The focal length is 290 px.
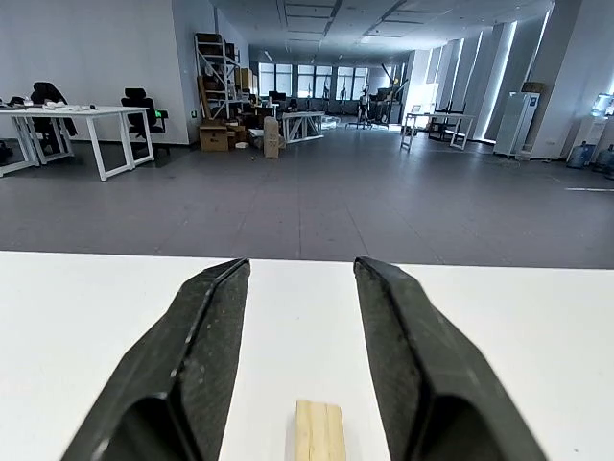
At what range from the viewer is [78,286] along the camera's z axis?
14.18 inches

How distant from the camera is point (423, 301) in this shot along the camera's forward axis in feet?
0.217

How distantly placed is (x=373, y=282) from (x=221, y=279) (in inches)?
1.60

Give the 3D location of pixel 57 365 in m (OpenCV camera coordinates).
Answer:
(-0.220, 0.105, 0.257)

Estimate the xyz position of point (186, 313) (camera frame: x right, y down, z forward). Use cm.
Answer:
(-2.6, 1.5, 6.4)

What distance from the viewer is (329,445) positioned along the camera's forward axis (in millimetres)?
194

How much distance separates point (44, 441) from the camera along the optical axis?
19.9cm

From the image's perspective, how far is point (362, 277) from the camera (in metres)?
0.089

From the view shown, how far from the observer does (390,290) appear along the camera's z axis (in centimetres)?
7.0

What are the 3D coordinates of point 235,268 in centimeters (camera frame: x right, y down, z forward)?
(-2.0, 0.6, 8.6)

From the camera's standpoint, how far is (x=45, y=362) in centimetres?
25.9

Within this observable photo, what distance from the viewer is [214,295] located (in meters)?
0.070

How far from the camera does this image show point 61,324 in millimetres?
304

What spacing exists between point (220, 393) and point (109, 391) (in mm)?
23
